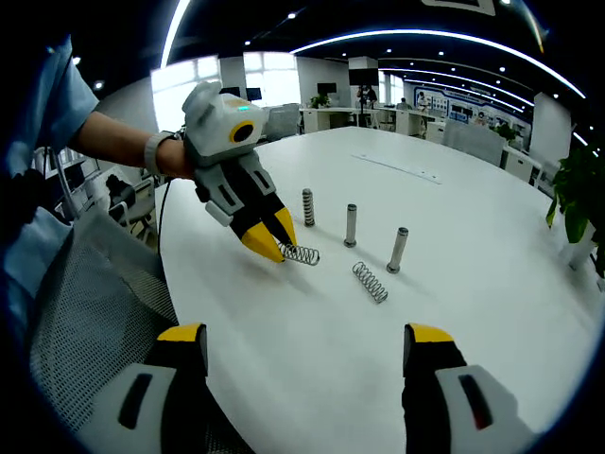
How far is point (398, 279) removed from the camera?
0.700 ft

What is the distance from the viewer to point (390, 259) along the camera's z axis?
240 millimetres

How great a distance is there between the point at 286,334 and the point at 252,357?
0.04 meters

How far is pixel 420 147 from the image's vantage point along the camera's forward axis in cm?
71.5

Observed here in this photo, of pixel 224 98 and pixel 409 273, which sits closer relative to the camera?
pixel 224 98

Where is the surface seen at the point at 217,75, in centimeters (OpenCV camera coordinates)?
(-200.5, -358.3, 309.7)

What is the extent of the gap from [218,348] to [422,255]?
27.0 centimetres

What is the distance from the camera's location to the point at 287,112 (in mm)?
2346

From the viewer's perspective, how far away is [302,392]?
0.13m

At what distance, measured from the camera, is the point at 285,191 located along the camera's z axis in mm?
419

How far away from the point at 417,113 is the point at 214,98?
208.56 inches

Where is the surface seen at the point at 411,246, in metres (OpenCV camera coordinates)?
(0.149, 0.018, 0.254)

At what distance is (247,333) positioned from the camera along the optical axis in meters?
0.18

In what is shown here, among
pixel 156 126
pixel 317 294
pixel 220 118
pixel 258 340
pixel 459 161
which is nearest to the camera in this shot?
pixel 220 118

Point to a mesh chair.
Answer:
(86, 313)

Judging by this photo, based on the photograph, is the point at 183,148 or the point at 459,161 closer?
the point at 183,148

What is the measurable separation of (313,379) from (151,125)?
4751mm

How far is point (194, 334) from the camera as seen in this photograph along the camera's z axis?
87 mm
